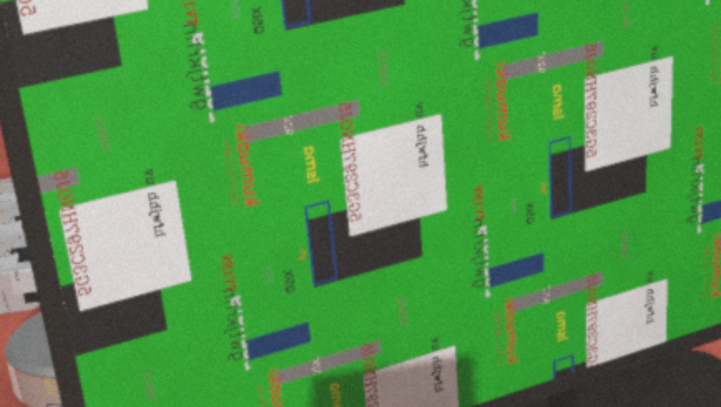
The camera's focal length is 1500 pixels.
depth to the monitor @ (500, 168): 27.9 inches.
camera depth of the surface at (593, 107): 28.2 inches.
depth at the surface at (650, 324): 31.0 inches.
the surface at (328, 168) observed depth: 26.4 inches.
